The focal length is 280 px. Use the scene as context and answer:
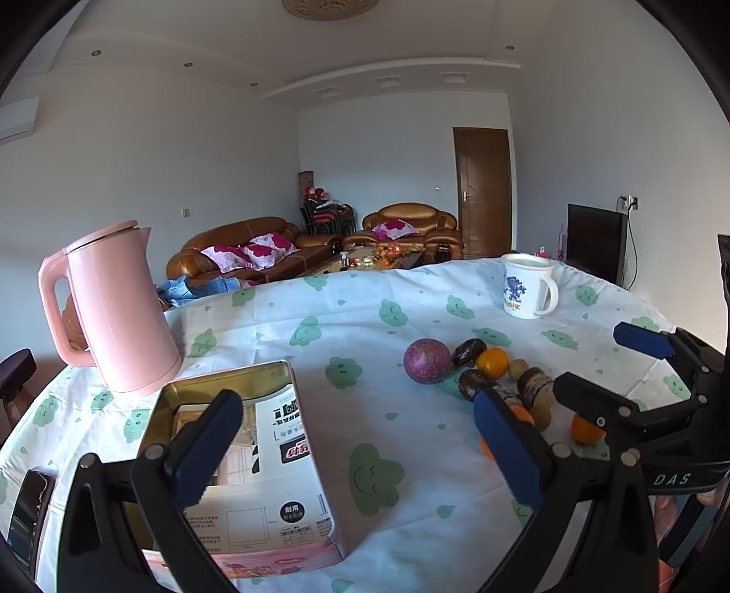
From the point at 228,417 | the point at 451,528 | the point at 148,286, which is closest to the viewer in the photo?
the point at 228,417

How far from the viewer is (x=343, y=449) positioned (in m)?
0.22

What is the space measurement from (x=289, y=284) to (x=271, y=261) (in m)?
2.31

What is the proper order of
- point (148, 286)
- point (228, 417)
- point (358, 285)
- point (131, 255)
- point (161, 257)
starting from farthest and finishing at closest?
point (161, 257) > point (358, 285) > point (148, 286) > point (131, 255) > point (228, 417)

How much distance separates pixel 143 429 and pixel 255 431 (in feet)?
0.49

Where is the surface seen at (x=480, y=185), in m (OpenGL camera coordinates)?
(1.890, 1.940, -3.660)

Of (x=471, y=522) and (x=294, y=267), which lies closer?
(x=471, y=522)

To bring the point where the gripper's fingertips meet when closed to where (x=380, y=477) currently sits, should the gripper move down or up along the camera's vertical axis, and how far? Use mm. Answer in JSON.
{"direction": "down", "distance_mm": 94}

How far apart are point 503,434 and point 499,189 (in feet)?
14.89

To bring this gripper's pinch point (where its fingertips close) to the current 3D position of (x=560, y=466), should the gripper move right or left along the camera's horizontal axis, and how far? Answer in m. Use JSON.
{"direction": "right", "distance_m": 0.058}

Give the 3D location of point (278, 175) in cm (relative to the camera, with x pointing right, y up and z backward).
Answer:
(-120.9, 210.1, -380.6)

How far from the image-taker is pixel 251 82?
2587 mm

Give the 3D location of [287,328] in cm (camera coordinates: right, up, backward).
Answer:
(-11.1, -2.6, -43.6)

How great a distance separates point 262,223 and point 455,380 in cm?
342.8

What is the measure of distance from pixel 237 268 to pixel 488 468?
242.5 centimetres

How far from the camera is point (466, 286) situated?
0.50 meters

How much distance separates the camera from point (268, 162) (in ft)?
11.57

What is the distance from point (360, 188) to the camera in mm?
4204

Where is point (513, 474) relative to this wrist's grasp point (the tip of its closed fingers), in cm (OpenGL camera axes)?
(5.0, -1.7, 6.3)

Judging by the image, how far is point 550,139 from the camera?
207.1cm

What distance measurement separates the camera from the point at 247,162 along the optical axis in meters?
3.15

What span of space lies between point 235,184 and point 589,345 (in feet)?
12.10

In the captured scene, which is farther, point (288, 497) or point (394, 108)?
point (394, 108)

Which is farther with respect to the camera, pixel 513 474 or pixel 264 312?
pixel 264 312

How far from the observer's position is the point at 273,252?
2769 millimetres

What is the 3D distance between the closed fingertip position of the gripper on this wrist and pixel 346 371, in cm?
20.6

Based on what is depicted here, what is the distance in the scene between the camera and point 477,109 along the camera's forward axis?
317.4 cm
